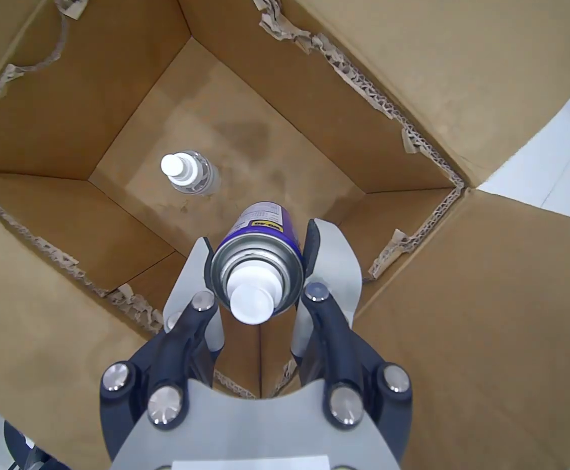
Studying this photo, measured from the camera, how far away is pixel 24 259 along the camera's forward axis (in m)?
0.153

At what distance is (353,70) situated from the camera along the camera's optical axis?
6.01 inches

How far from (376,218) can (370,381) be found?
0.196m

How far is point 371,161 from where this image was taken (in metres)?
0.229

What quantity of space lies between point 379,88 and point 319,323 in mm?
154

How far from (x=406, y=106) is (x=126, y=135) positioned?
0.302 meters

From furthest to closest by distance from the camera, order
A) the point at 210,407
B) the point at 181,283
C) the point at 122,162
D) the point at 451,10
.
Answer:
the point at 122,162 → the point at 451,10 → the point at 181,283 → the point at 210,407

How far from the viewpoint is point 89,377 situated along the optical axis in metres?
0.168

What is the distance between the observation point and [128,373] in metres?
0.064

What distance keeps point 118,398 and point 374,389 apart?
0.070 meters

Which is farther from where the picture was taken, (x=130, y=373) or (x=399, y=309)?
(x=399, y=309)

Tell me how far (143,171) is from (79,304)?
183 mm

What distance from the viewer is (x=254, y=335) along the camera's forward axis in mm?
272

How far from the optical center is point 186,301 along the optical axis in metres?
0.089

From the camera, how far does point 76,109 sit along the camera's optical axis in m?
0.196

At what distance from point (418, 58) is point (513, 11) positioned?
6.3cm

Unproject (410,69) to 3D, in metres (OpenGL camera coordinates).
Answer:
(0.080, 0.105, -0.149)

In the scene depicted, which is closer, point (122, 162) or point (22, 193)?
point (22, 193)

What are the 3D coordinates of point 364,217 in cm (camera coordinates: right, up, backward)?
(8.9, 1.7, -27.6)

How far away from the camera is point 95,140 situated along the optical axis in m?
0.248

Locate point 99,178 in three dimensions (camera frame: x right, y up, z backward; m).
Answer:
(-0.232, 0.068, -0.284)

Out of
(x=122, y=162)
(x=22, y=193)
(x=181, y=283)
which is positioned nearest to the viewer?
(x=181, y=283)
